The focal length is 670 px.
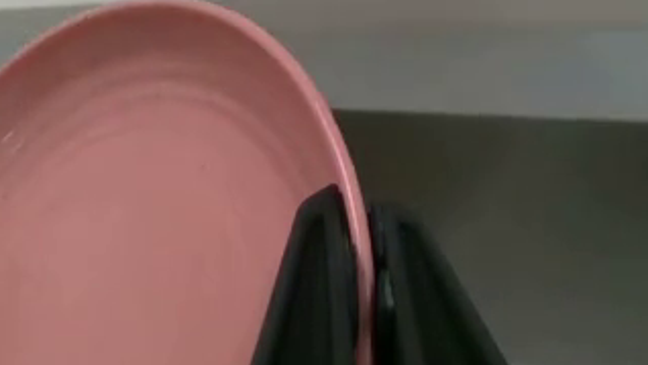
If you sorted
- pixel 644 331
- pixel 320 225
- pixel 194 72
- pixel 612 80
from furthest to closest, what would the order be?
pixel 644 331 > pixel 612 80 > pixel 194 72 > pixel 320 225

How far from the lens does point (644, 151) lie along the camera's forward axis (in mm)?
648

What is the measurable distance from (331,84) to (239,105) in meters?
0.15

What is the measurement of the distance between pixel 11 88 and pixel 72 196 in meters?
0.03

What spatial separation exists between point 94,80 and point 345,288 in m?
0.11

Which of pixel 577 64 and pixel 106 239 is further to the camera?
pixel 577 64

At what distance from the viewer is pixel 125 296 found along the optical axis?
157mm

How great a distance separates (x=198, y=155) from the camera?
6.06 inches

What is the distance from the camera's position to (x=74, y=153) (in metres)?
0.17

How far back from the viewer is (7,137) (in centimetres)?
18.0

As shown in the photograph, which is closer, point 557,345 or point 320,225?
point 320,225

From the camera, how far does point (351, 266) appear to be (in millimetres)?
102

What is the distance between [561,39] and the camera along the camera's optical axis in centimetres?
23.8

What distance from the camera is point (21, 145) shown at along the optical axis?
0.590 ft

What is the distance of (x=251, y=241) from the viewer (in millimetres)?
140

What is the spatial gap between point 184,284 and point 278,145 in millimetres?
39

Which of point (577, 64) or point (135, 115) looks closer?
point (135, 115)

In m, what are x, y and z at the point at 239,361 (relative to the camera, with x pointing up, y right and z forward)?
(-0.038, -0.018, 0.136)

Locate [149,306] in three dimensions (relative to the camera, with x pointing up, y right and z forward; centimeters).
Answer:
(-2.9, -4.0, 15.3)

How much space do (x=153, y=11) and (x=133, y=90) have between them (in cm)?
2.3

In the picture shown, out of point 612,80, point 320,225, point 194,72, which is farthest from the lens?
point 612,80

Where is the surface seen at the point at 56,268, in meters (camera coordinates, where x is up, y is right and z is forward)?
(-0.022, -0.069, 0.169)

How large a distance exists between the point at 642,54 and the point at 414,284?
0.568ft
